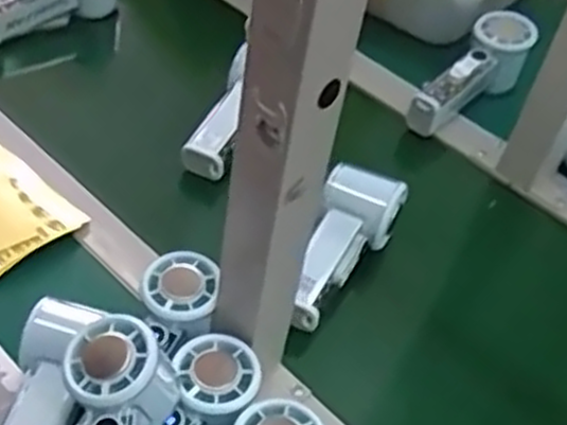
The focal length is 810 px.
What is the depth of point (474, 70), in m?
0.746
